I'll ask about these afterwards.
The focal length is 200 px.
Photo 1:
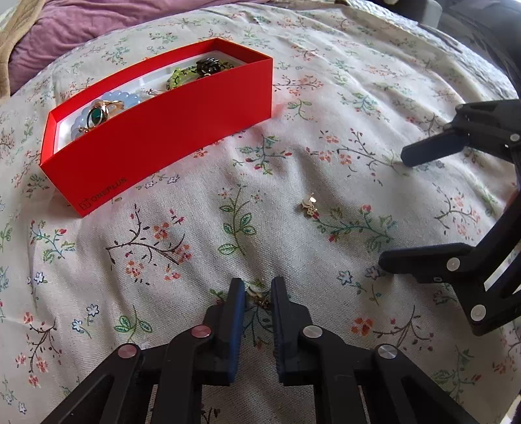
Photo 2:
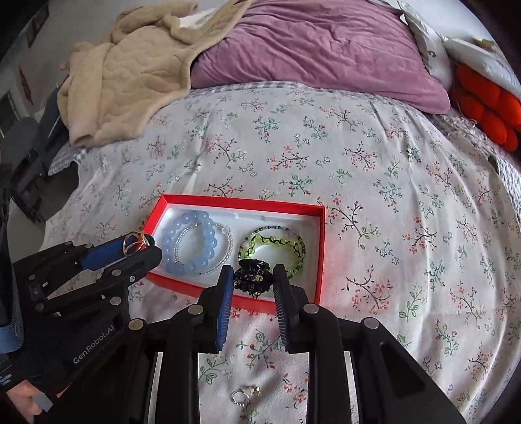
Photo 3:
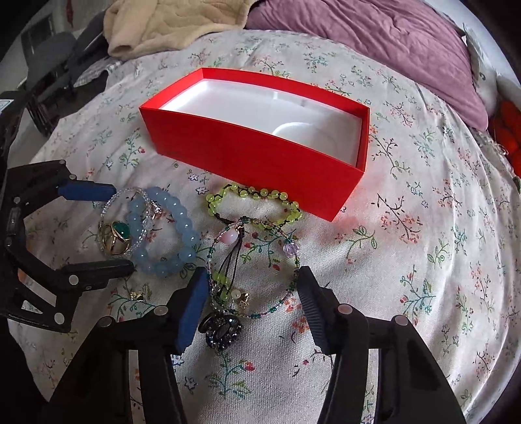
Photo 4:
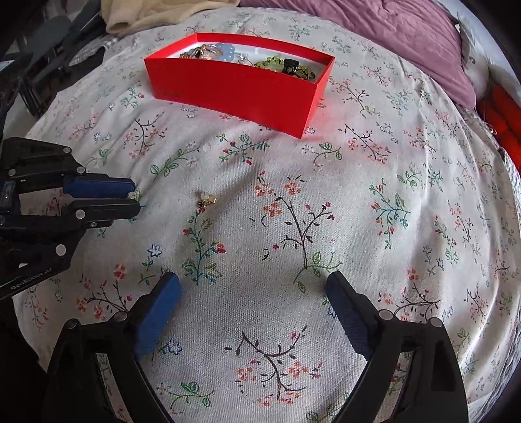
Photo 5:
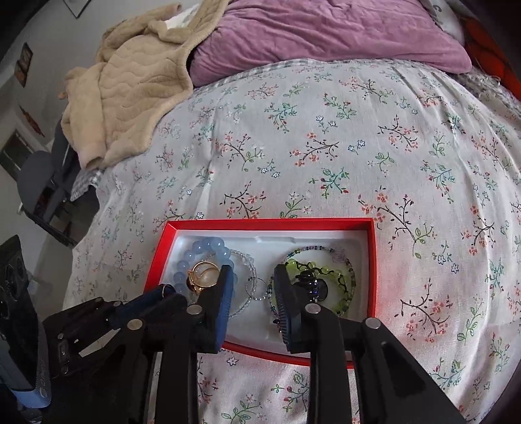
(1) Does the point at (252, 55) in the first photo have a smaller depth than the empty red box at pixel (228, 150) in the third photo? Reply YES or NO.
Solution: NO
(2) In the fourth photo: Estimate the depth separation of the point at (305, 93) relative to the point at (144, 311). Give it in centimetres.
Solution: 5.0 centimeters
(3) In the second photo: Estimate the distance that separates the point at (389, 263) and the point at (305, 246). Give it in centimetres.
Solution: 10.6 centimeters
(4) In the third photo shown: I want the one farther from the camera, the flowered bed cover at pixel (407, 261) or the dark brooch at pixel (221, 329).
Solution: the flowered bed cover
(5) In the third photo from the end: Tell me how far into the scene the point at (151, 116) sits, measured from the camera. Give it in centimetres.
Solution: 13.5 centimeters
